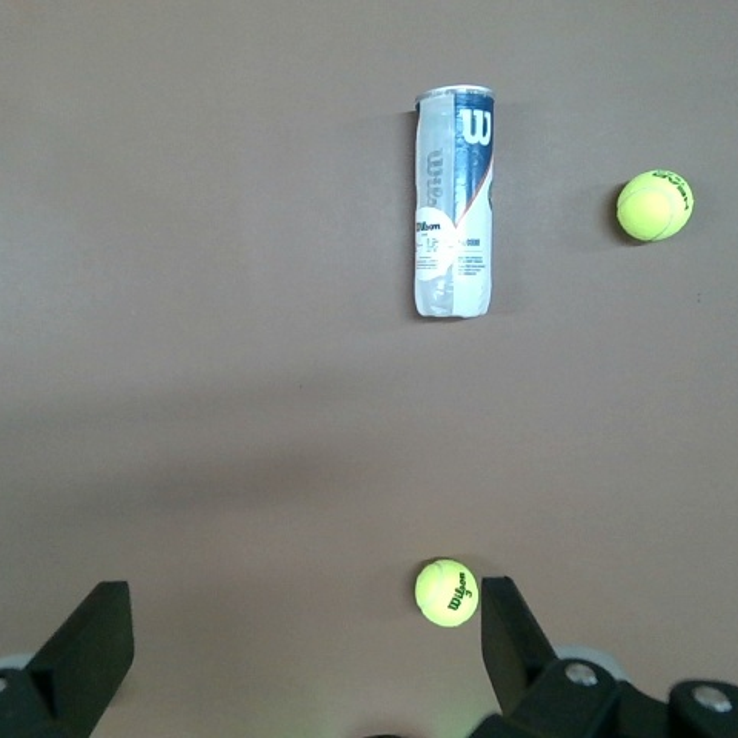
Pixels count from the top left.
Operator: What's the depth of the can located at (454, 142) in this frame? Reply in plain English.
Robot: The camera sees the can located at (454, 142) at a depth of 54.7 centimeters.
Operator: Would a 3.3 centimeters slot accommodate the can located at (454, 142) widthwise?
Robot: No
Operator: How long is the can located at (454, 142) please? Reply in plain English.
Robot: The span of the can located at (454, 142) along its longest direction is 20.9 centimeters.
